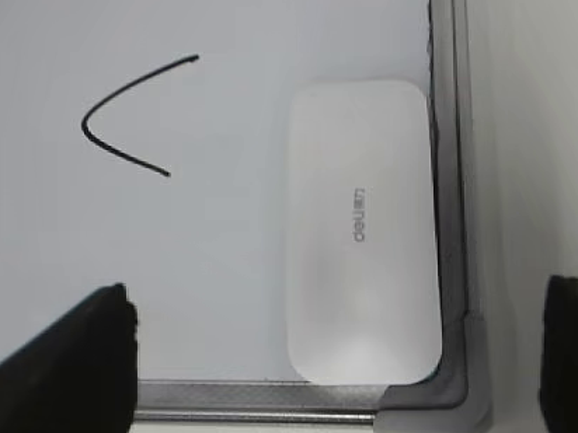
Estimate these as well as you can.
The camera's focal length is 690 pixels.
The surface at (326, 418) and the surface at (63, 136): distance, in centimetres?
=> 18.7cm
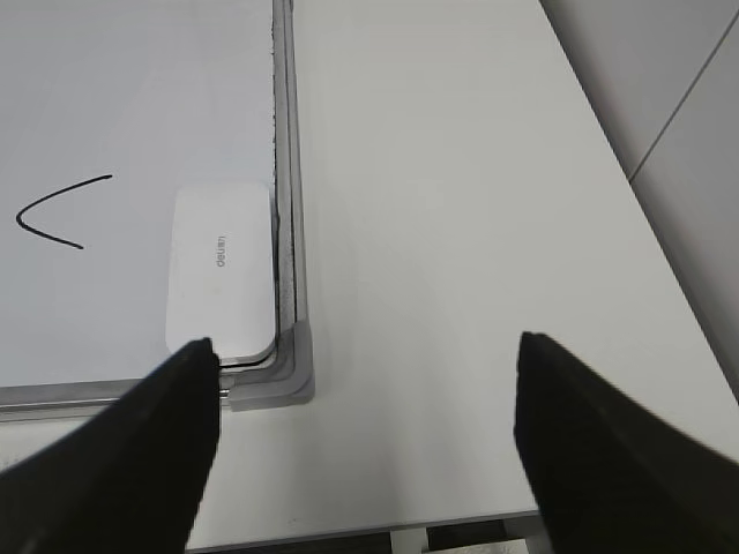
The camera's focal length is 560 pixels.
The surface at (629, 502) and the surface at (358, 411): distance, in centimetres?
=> 26.3cm
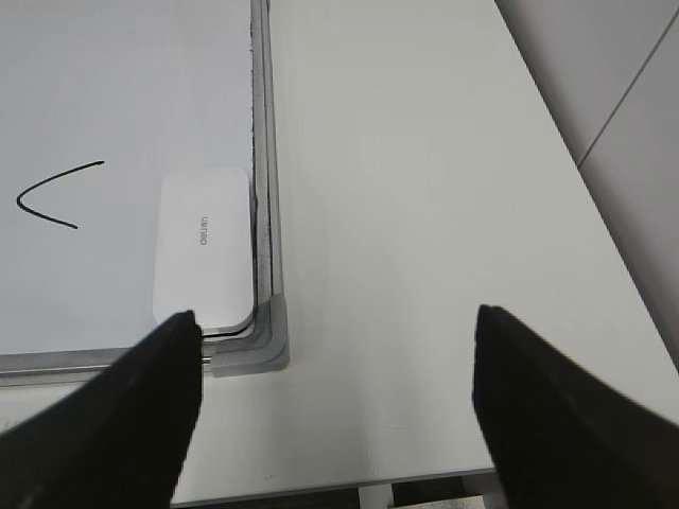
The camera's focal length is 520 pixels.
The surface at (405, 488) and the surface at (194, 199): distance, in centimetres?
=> 22.5cm
